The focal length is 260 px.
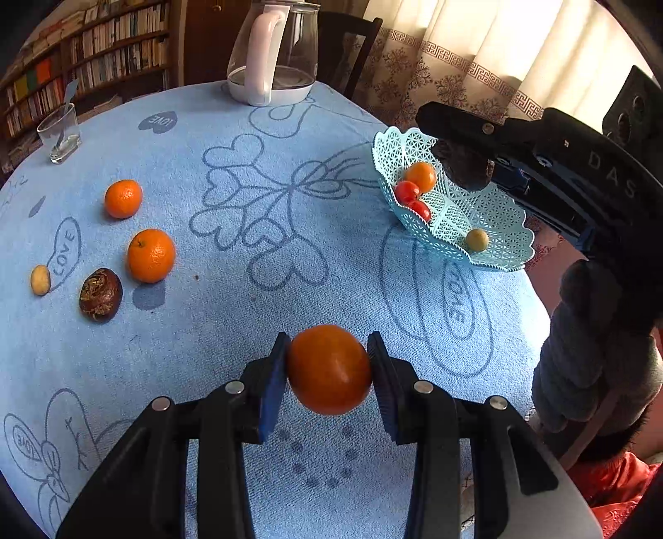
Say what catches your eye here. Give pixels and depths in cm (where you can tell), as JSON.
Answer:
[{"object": "orange tomato-like fruit", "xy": [330, 369], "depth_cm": 9.3}, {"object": "blue tablecloth", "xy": [249, 166], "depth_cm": 24.2}, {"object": "small yellowish fruit", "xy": [40, 280]}]

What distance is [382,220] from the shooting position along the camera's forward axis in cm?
24.8

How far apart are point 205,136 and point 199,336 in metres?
0.246

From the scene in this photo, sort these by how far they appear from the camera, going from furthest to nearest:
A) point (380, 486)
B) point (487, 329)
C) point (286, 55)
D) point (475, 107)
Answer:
point (475, 107)
point (286, 55)
point (487, 329)
point (380, 486)

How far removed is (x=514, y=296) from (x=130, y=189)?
40.4 centimetres

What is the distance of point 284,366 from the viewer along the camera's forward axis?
100 millimetres

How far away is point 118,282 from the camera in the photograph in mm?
142

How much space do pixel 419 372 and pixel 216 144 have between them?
12.27 inches

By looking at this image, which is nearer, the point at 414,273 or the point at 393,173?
the point at 414,273

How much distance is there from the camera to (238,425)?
0.061 metres

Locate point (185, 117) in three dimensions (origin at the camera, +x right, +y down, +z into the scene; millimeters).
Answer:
(-208, -225, 275)

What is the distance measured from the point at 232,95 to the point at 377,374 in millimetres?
445

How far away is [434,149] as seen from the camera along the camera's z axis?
11.8 cm

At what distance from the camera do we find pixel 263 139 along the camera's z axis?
0.889 ft

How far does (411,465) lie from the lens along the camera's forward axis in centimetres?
13.2

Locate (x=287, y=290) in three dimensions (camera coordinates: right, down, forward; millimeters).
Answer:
(-31, 12, 185)

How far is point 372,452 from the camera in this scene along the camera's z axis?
133mm

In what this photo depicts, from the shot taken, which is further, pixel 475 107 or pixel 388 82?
pixel 388 82
